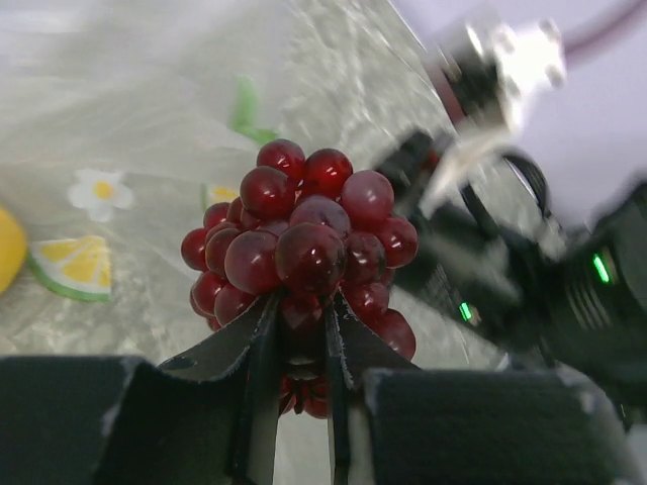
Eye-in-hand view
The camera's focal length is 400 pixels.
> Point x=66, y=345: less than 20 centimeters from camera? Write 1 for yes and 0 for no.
0
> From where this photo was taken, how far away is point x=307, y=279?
11.2 centimeters
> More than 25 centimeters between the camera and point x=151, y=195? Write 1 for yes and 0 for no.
1
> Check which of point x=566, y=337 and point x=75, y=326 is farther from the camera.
point x=75, y=326
